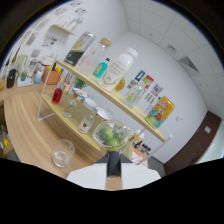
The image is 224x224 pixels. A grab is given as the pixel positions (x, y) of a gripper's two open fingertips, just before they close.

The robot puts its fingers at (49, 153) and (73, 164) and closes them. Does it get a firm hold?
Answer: No

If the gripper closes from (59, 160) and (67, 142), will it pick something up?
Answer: No

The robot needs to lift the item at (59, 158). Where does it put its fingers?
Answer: [[52, 145], [75, 156]]

